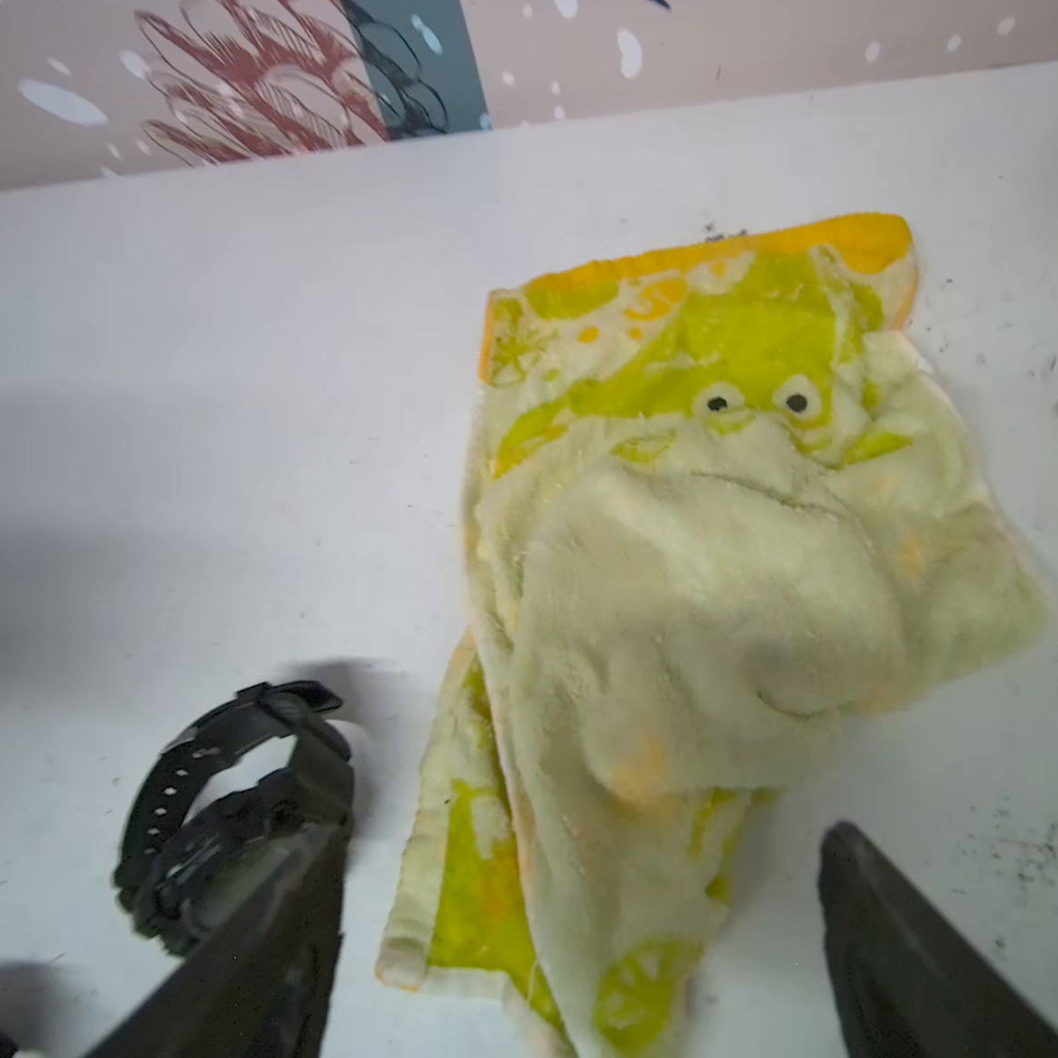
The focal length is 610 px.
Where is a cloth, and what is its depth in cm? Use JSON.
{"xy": [747, 559], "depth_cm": 22.2}
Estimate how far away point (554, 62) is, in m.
0.445
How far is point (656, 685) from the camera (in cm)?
20.8
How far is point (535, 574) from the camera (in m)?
0.239
